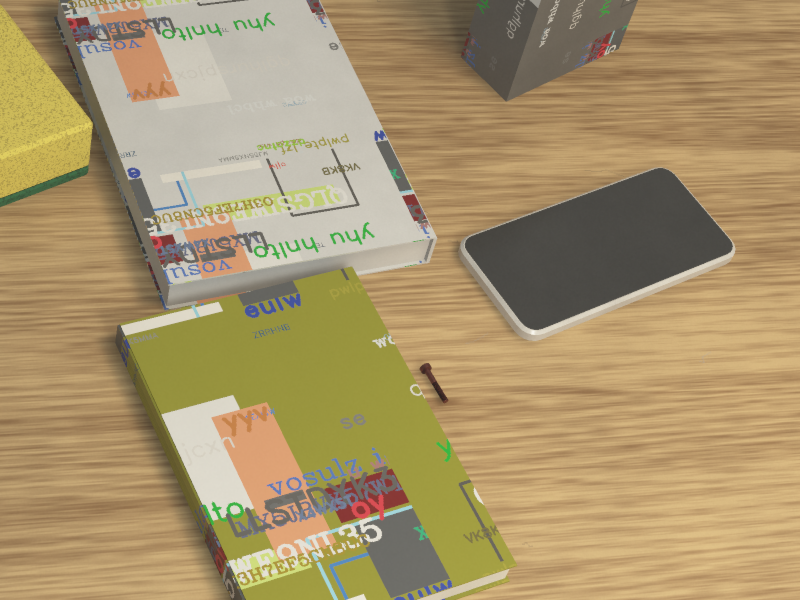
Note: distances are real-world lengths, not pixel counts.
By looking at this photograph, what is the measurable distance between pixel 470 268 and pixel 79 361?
209mm

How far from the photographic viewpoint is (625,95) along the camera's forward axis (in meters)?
1.05

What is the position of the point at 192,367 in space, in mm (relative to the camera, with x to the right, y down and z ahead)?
(-97, 32, 852)

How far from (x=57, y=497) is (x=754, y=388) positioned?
1.175 ft

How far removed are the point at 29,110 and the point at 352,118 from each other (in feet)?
0.56

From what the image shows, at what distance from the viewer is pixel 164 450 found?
2.749 feet

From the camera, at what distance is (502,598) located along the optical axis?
82.5 cm

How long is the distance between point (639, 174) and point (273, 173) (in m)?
0.21

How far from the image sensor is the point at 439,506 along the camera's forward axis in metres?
0.83

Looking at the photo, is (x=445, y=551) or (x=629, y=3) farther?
(x=629, y=3)

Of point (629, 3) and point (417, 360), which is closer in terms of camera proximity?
point (417, 360)

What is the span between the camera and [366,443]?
84.5 centimetres

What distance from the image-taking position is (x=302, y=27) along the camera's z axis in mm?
1002

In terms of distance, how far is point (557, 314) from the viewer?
3.038 feet

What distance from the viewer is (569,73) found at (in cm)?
105.3

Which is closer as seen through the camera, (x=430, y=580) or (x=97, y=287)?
(x=430, y=580)

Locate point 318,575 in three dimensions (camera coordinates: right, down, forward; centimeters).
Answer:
(-3.6, 12.1, 79.6)
